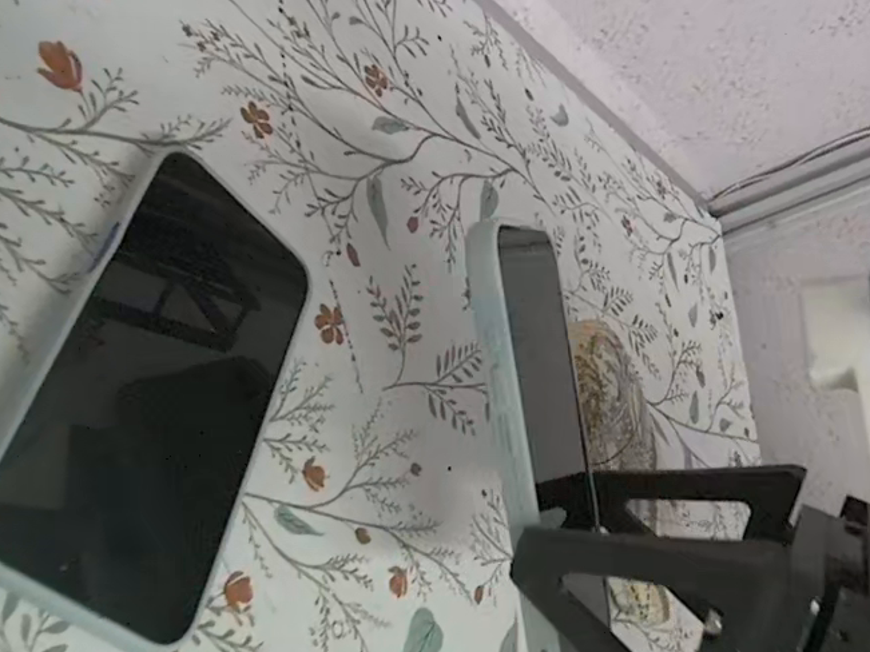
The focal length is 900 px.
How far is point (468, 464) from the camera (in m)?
0.398
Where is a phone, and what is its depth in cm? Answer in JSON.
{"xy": [90, 513], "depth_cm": 24.1}
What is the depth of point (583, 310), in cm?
52.0
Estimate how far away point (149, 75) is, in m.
0.307
